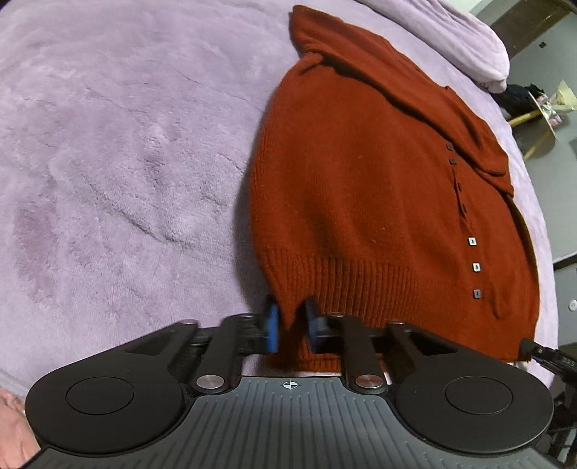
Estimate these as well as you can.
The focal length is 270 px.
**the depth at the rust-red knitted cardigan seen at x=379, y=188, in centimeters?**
Depth: 19.2 cm.

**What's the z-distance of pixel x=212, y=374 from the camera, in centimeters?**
6.2 cm, roughly.

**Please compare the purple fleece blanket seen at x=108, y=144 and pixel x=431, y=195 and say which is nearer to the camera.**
The purple fleece blanket seen at x=108, y=144, it seems.

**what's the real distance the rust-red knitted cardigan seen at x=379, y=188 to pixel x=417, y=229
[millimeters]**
They're about 50 mm apart.

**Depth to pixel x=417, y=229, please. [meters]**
0.202 m, roughly.

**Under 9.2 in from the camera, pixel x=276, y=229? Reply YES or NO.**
YES

